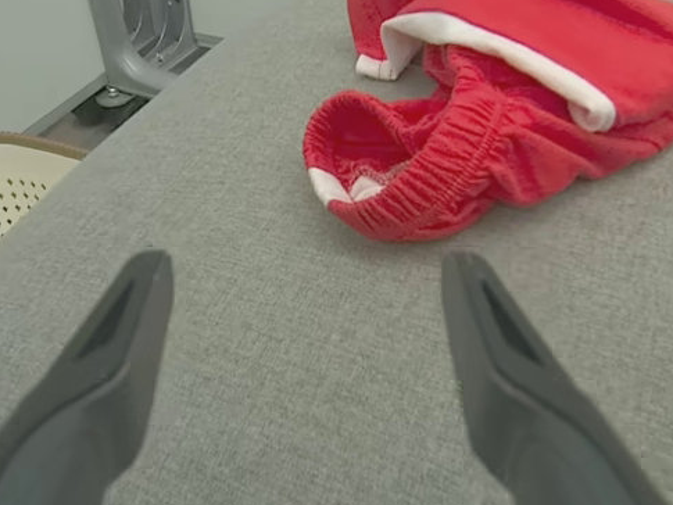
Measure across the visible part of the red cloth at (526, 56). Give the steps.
True size ~ 14.5 cm
Edge pixels: (304, 141), (669, 3)
Size in pixels = sqrt((669 - 304)**2 + (141 - 3)**2) = 390 px
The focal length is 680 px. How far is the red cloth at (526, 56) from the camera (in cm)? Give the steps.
Depth = focal length * true size / size in pixels = 680 * 14.5 / 390 = 25.3 cm
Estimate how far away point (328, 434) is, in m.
0.19
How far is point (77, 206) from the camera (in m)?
0.28
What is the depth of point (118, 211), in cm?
27.1
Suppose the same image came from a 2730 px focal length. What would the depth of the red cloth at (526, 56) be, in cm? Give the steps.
Depth = focal length * true size / size in pixels = 2730 * 14.5 / 390 = 101.5 cm
